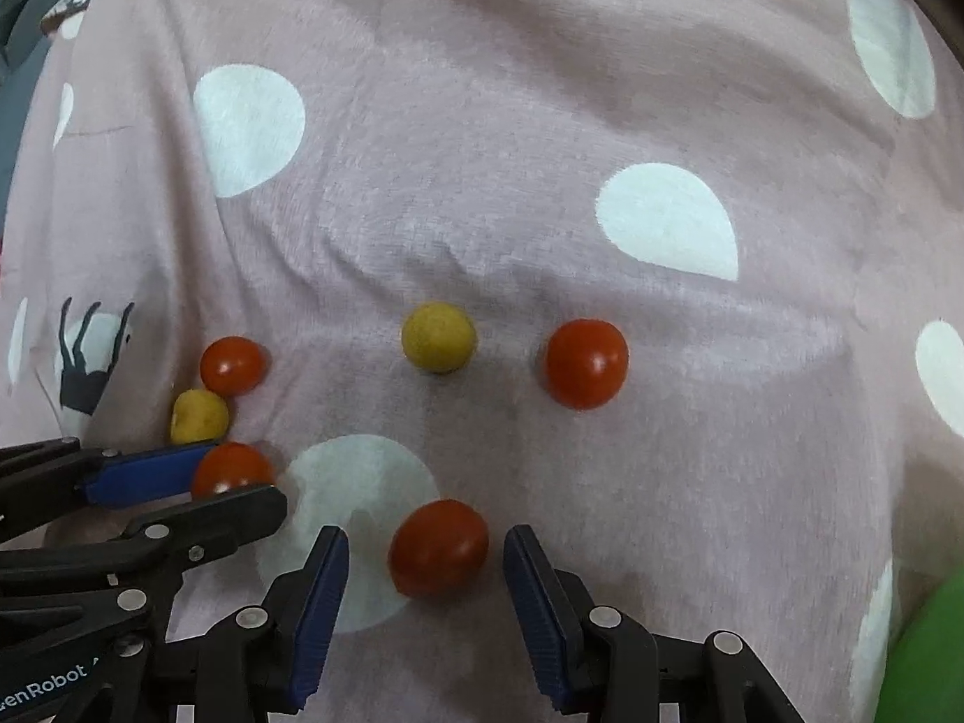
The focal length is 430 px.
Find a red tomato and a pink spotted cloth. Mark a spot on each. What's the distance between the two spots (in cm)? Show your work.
Red tomato: pixel (440, 546), depth ≈ 10.9 cm
Pink spotted cloth: pixel (731, 156), depth ≈ 12.4 cm
Offset in the image plane ≈ 19.8 cm
Depth offset = 12.4 − 10.9 = 1.5 cm
Total distance = √(offset in the image plane² + depth offset²) = √(19.8² + 1.5²) = 19.9 cm
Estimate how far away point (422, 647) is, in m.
0.12
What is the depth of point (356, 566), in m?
0.13
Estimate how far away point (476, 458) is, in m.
0.14
